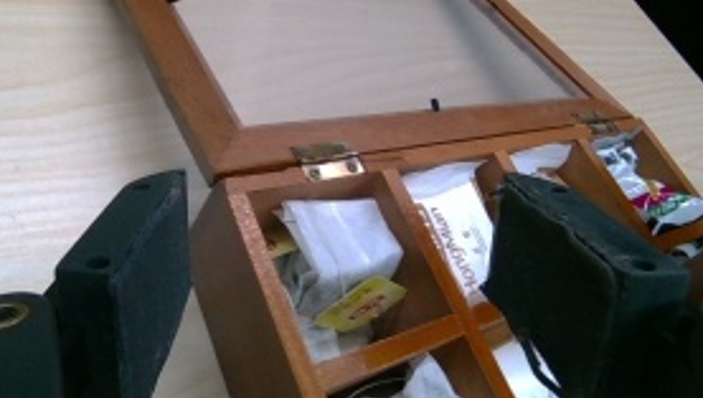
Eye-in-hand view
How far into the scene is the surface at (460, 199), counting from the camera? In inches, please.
Roughly 9.3 in.

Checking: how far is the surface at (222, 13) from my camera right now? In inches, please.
Roughly 11.0 in.

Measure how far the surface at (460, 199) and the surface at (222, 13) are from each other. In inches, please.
Roughly 6.1 in.

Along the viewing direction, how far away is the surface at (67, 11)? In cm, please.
Roughly 23.3 cm.

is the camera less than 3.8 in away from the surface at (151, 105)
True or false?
False.

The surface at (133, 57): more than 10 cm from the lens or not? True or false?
True.

